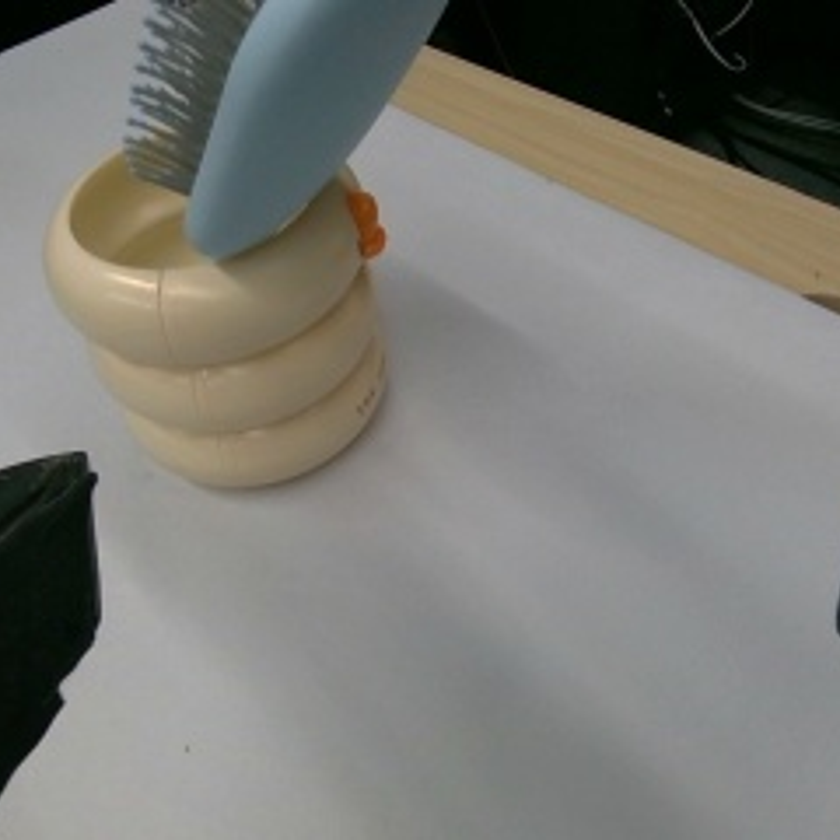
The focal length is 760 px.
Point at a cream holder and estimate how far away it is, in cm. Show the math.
Position in the image: (236, 341)
Endpoints: (71, 320), (376, 320)
Size in the image = 376 - 71 = 305 px
Real size ~ 9.6 cm
Depth = focal length * real size / size in the image = 760 * 9.6 / 305 = 23.9 cm
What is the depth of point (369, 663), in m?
0.238
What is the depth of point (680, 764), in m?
0.210
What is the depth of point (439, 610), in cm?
24.7
